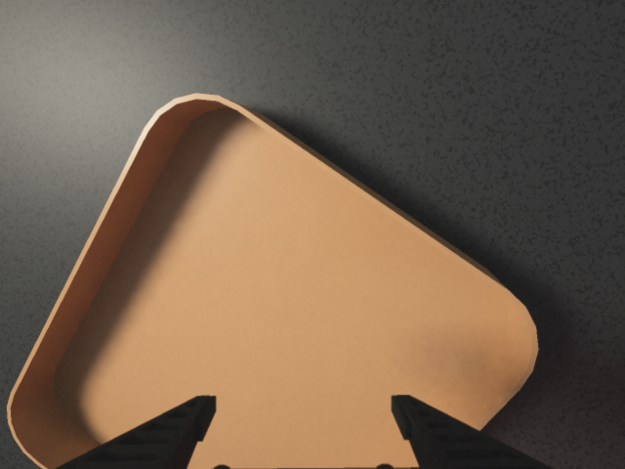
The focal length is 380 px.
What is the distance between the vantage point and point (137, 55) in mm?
223

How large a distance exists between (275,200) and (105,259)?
0.113m

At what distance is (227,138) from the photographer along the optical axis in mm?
221

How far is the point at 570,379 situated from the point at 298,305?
163 mm

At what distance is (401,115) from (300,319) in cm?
13.3

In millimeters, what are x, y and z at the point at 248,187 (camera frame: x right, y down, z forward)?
(-38, -28, 225)

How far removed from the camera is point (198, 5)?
0.697 ft

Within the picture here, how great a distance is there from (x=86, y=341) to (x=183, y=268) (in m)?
0.094

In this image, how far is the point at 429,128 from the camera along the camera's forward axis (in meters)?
0.206

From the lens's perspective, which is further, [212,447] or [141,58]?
[212,447]

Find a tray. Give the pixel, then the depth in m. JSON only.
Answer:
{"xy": [263, 308], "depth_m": 0.239}

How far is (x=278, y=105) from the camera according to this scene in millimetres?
216

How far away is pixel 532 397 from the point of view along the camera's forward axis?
0.741ft

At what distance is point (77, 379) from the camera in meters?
0.272

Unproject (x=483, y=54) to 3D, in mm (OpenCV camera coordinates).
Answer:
(87, -92, 195)

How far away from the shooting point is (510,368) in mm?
200

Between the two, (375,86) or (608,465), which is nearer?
(375,86)

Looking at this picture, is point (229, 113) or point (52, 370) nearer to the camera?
point (229, 113)
